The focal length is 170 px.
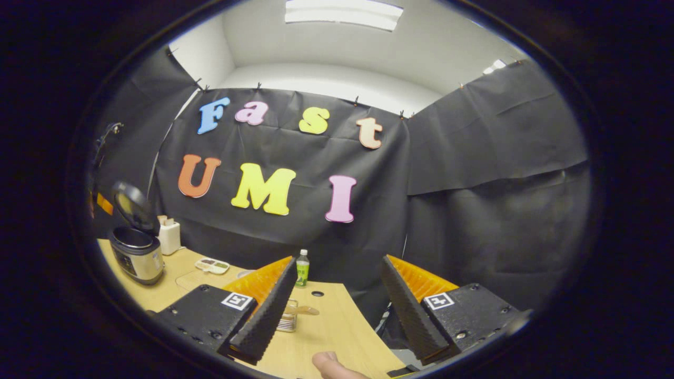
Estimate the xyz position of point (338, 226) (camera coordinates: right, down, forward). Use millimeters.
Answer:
(11, 212, 965)

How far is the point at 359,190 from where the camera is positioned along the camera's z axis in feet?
3.302

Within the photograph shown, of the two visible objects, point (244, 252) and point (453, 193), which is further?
point (244, 252)

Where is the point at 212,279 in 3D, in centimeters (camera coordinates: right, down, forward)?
(-51.2, 40.3, 46.7)

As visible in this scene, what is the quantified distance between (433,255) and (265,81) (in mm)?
1855

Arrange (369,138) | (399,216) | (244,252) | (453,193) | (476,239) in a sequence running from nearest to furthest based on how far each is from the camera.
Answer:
(476,239) → (453,193) → (244,252) → (399,216) → (369,138)

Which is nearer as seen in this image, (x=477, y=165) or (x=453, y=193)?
(x=477, y=165)

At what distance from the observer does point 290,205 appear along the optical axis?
94.8 centimetres

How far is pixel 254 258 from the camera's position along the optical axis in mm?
830

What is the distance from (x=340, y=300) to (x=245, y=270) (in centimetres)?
46.0

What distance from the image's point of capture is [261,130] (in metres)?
0.984

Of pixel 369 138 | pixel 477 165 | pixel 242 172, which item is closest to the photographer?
pixel 477 165

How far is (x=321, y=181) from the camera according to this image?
3.301ft

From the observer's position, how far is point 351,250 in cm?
96.3

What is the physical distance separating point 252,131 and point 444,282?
1211mm

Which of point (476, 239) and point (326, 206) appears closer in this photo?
point (476, 239)

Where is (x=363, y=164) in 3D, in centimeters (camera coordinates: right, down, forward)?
(17.2, -21.0, 105.4)

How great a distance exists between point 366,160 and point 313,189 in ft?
1.321

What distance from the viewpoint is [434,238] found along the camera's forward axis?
764mm

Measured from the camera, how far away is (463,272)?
0.522 metres

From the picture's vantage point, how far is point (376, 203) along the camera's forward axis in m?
1.029

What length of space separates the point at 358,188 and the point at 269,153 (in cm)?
60.7

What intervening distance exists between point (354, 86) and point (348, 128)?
0.602 m
